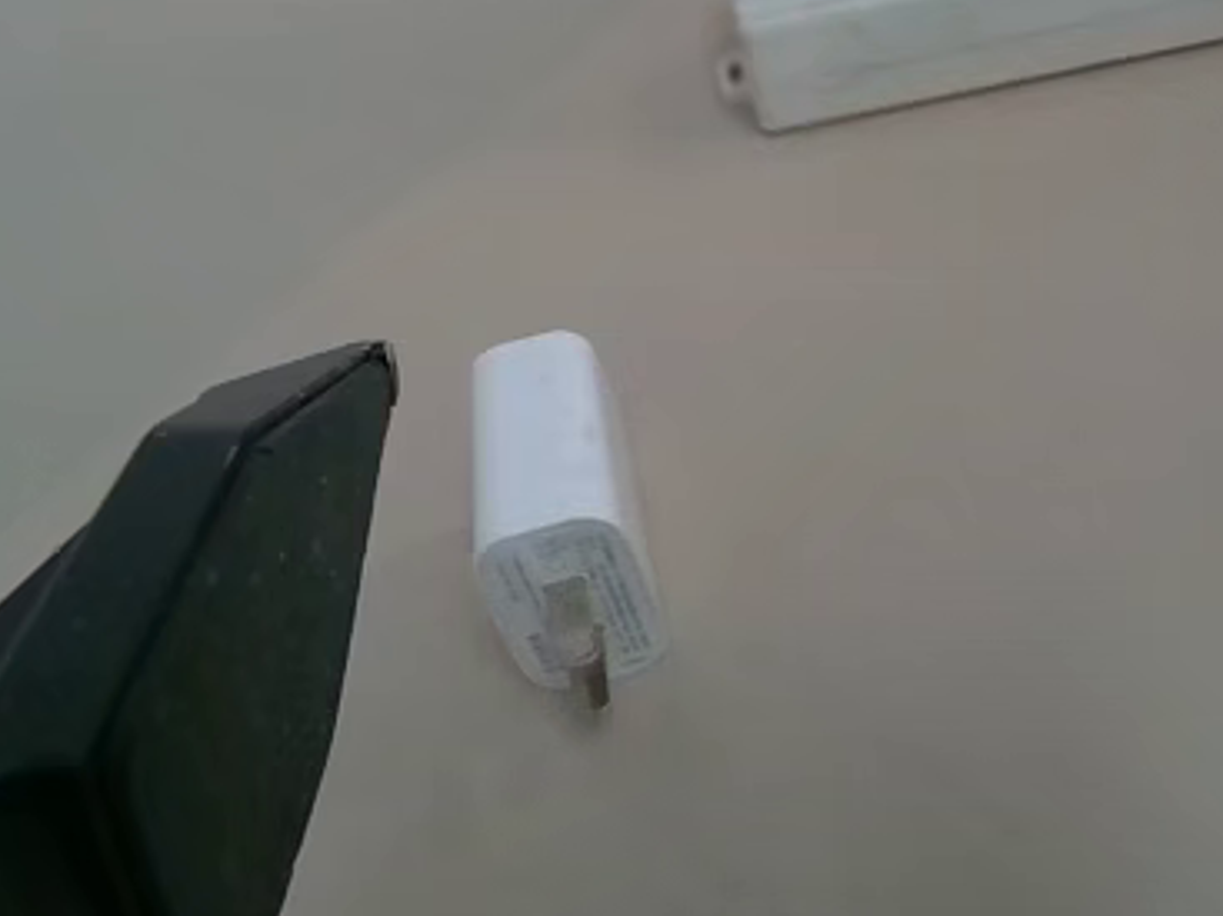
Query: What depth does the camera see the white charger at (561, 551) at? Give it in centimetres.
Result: 20.8 centimetres
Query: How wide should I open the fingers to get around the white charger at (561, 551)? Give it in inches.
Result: 1.1 inches
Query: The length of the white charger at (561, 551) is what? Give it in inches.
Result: 2.6 inches
